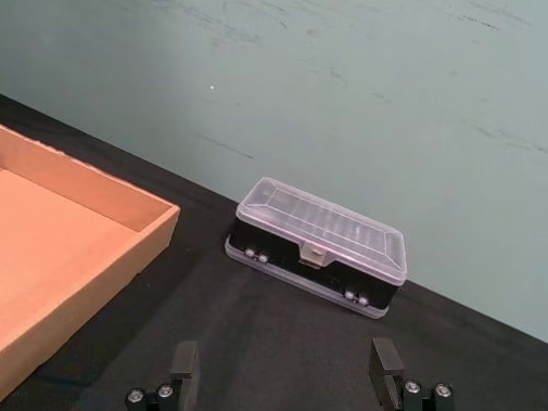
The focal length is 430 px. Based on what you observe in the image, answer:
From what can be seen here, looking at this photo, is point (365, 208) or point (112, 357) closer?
point (112, 357)

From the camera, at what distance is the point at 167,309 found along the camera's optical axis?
303mm

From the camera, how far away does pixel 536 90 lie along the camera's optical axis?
590mm

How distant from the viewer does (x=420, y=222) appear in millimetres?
703

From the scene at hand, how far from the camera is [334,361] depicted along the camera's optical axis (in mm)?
316

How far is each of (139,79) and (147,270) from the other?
531 millimetres

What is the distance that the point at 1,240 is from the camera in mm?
300

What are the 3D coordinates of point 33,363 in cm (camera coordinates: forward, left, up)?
(21.9, 12.8, -8.4)

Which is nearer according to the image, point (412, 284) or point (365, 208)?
point (412, 284)

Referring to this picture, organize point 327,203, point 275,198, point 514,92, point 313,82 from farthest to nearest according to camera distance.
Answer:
1. point 313,82
2. point 514,92
3. point 327,203
4. point 275,198

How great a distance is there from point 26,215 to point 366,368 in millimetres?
292

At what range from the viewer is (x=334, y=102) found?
0.68m

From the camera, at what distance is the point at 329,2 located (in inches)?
24.73

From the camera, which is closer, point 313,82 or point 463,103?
point 463,103

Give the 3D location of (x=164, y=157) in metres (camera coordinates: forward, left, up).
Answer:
(0.802, 0.208, 0.091)

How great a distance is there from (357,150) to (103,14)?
502 mm

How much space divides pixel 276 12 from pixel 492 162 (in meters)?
0.39

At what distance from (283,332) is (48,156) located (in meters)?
0.25

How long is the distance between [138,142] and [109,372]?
62.7 cm

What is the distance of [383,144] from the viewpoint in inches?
26.67

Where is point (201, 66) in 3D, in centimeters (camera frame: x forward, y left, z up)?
(71.8, 12.3, 23.5)

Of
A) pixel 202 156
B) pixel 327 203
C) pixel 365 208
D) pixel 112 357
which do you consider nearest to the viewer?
pixel 112 357

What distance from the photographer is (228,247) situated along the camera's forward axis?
0.38 meters
